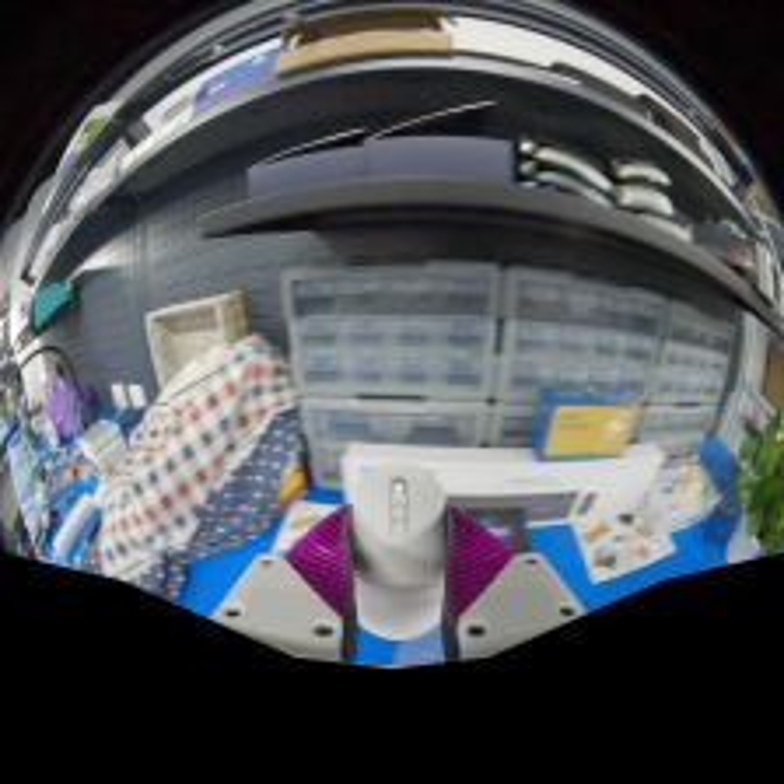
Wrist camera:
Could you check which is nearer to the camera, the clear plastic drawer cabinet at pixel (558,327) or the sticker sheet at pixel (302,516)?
clear plastic drawer cabinet
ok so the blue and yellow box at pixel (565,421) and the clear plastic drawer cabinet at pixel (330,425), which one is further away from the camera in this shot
clear plastic drawer cabinet
